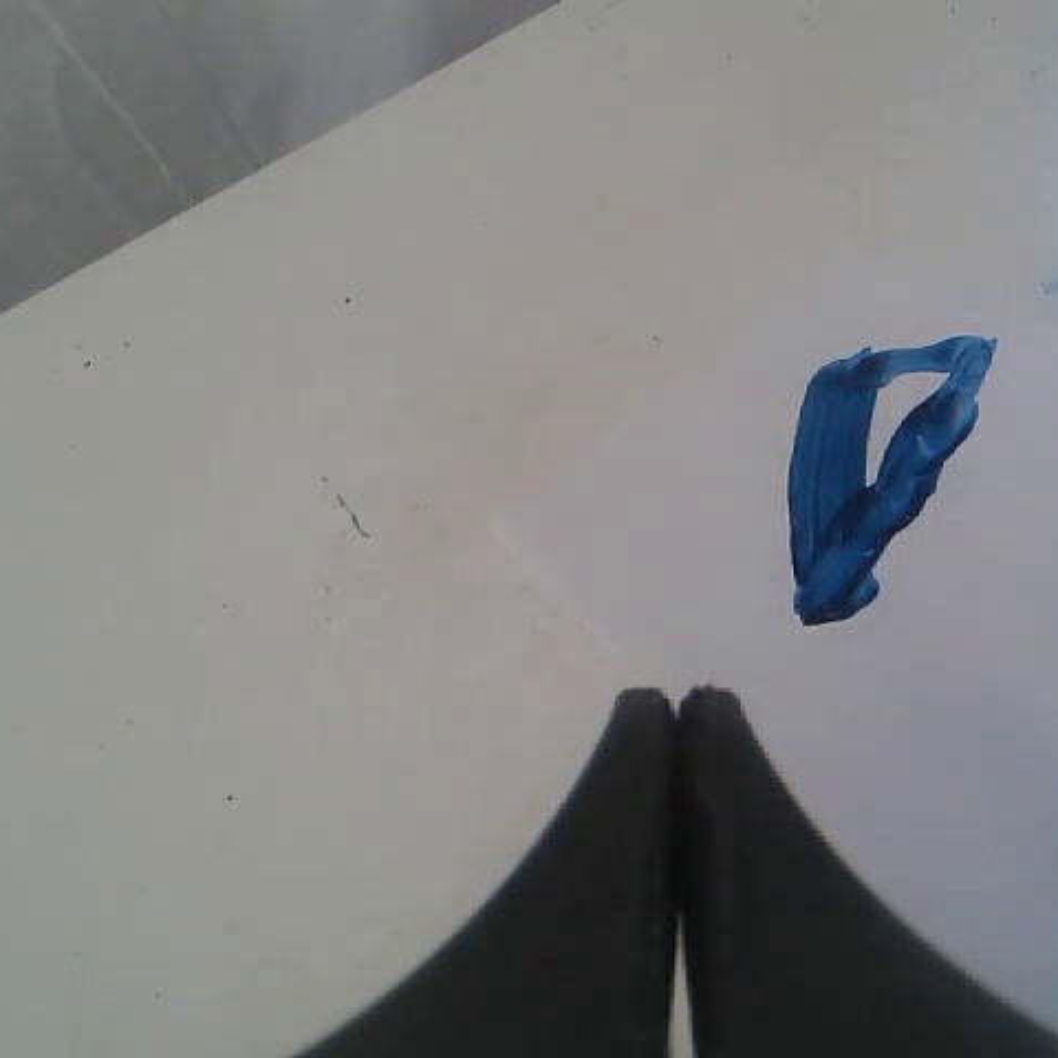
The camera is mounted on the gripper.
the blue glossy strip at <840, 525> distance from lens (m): 0.386
